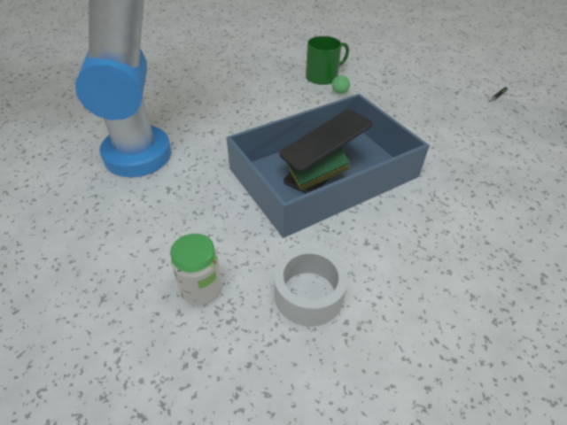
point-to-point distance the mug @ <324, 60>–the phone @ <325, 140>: 13.3 in
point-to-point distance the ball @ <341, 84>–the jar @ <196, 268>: 24.1 in
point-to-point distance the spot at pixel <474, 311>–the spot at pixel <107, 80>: 25.3 in
